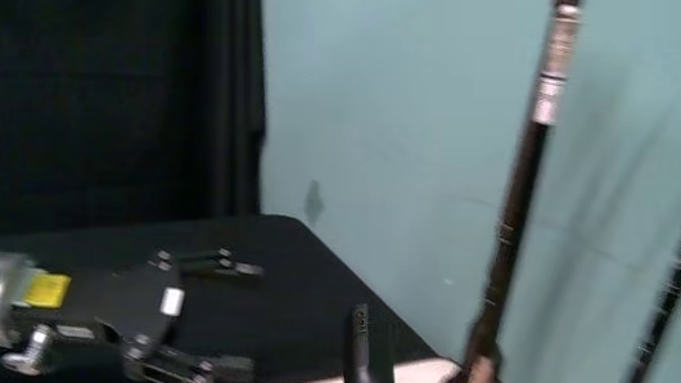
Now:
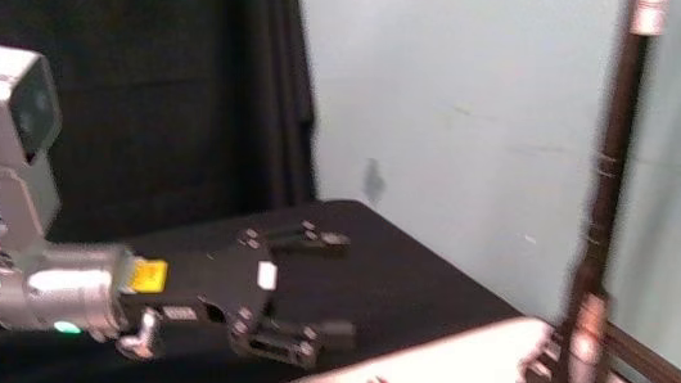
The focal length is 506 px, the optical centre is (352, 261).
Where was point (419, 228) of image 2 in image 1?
[351, 254]
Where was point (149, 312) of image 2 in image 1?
[41, 329]
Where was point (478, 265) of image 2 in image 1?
[401, 299]
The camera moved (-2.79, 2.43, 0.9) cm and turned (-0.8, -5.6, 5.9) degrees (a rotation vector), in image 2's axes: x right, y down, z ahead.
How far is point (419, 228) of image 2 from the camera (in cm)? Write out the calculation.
Match in image 1: (351, 254)
Lens distortion: small
Without the rotation = (351, 254) rotated by (0.8, 5.6, -5.9) degrees = (399, 244)
Disparity in x = 399 - 419 = -20 px
Pixels from centre = 399 - 352 = 47 px
Depth = (focal length × move right - pixels from centre × move ahead) / disparity = (506 × (-2.79) - 47 × 0.9) / (-20) = (-1411.74 - 42.3) / (-20) = -1454.04 / (-20) = 72.7 cm
